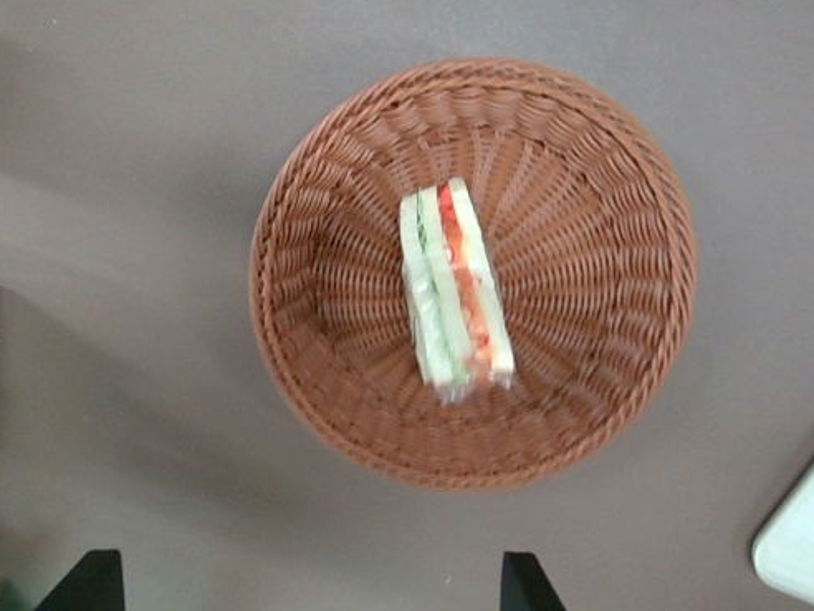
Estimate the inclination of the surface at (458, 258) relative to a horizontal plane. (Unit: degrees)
48 deg
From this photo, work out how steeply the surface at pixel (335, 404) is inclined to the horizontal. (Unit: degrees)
62 deg
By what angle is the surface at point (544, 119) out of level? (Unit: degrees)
58 deg
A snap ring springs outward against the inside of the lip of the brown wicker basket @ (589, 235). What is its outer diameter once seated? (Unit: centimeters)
27.3 centimeters
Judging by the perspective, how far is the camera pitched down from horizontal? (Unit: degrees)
74 deg
